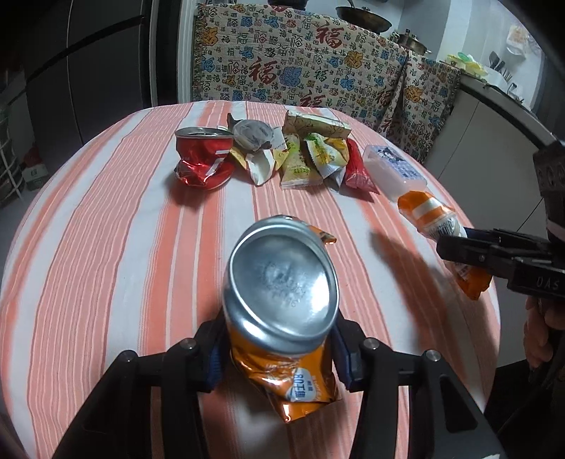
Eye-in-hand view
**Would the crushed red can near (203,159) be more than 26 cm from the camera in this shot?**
no

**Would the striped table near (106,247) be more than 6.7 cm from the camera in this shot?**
yes

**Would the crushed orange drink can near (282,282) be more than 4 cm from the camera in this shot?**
yes

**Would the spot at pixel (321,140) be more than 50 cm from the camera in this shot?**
no

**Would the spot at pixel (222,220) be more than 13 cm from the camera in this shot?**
yes

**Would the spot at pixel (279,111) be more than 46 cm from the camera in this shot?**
no

